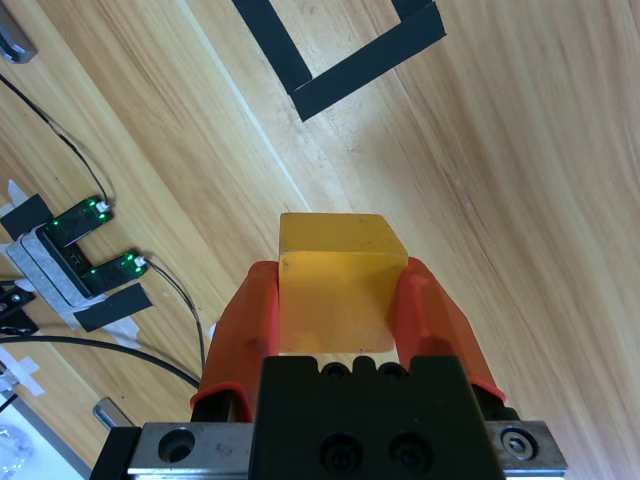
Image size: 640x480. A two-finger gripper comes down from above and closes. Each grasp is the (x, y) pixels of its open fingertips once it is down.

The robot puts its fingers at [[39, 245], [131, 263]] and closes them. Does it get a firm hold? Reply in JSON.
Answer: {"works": false, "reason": "too_narrow"}

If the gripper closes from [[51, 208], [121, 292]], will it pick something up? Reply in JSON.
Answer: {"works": true}

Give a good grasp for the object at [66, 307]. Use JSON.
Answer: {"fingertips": [[50, 209], [117, 295]]}

